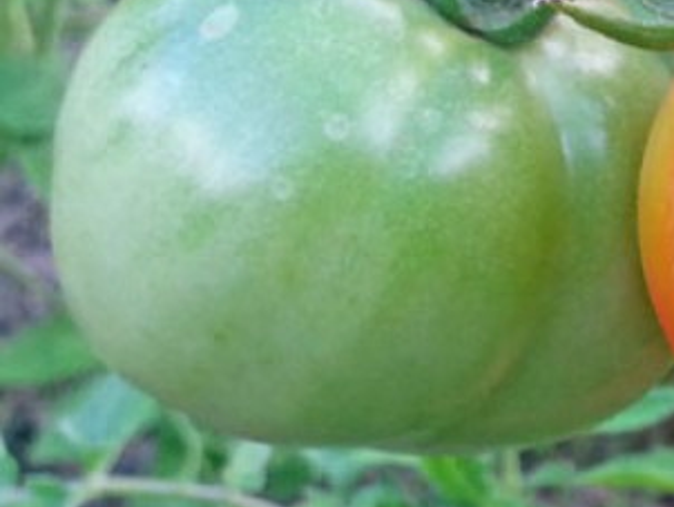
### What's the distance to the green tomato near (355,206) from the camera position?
~28.8 cm

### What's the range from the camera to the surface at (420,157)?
~29.2 cm

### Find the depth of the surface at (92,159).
~30.0 cm

